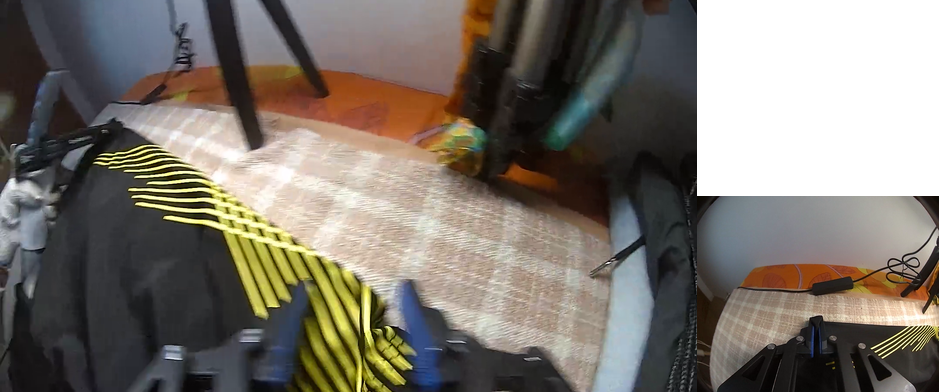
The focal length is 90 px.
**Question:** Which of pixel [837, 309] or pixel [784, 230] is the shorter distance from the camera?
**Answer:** In the comparison between pixel [837, 309] and pixel [784, 230], the closer to the camera is pixel [837, 309].

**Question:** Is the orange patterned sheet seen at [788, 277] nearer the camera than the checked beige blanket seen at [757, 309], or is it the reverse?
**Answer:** When the orange patterned sheet seen at [788, 277] and the checked beige blanket seen at [757, 309] are compared by distance to the camera, the closer is the checked beige blanket.

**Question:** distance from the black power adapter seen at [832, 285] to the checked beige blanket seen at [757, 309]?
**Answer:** The 3D distance between the black power adapter seen at [832, 285] and the checked beige blanket seen at [757, 309] comes to 0.162 meters.

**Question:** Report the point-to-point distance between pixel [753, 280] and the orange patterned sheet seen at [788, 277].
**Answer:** Pixel [753, 280] and the orange patterned sheet seen at [788, 277] sit about 0.121 meters from each other.

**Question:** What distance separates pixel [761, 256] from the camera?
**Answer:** The distance between the lens and pixel [761, 256] is 0.248 meters.

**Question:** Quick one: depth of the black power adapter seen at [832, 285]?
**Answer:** The black power adapter seen at [832, 285] is at a depth of 0.178 meters.

